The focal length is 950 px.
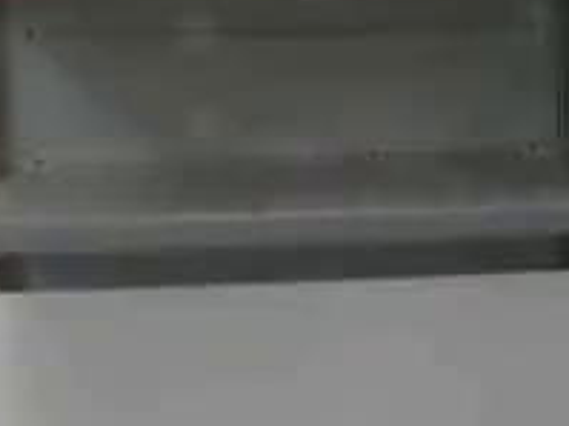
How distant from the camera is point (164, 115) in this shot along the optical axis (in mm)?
1547

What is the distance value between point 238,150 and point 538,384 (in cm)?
112.9

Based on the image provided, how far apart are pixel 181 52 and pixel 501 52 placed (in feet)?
1.656

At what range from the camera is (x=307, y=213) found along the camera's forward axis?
3.904ft

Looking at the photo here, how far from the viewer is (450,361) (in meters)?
0.494

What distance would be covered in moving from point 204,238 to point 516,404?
2.598 ft

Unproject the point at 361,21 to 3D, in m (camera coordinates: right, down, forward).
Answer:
(0.125, -0.298, 1.501)

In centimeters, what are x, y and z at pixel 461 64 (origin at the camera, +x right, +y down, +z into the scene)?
(28.5, -23.6, 150.5)

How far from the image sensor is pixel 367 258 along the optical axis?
1516 millimetres

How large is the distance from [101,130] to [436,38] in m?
0.549

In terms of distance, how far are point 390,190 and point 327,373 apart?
81.6cm

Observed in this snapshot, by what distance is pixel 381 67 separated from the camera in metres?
1.513

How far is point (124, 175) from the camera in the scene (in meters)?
1.477

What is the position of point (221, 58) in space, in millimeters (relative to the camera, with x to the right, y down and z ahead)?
(-93, -239, 1524)

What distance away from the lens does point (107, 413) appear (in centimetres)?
45.6

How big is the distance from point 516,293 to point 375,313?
100 millimetres

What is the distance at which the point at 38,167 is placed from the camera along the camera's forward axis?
5.128ft

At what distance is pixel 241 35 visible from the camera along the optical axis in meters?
1.516
